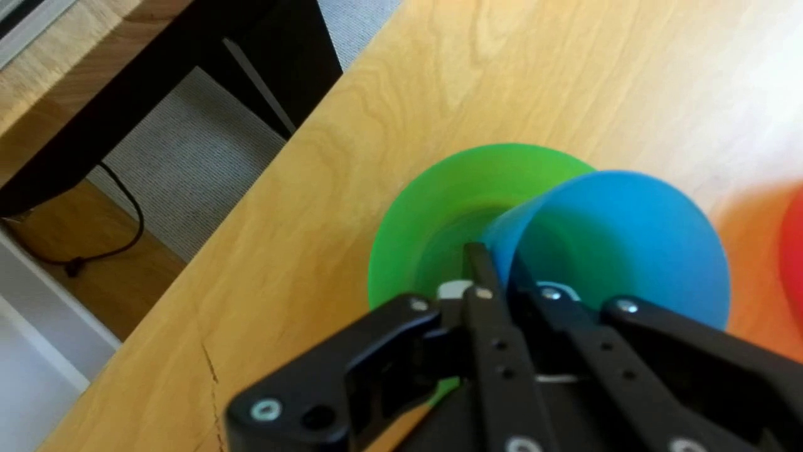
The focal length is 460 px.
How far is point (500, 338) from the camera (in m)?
0.099
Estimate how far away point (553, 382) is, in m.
0.096
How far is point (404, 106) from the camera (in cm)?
25.8
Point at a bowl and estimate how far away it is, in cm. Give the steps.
Position in the image: (401, 232)
Edges: (367, 287), (538, 146)
Size in the image = sqrt((538 - 367)^2 + (287 - 146)^2) = 222 px
Real size ≈ 9.4 cm
Distance = focal length * real size / size in the image = 460 * 9.4 / 222 = 19.5 cm
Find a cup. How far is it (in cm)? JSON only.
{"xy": [665, 245], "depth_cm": 17.1}
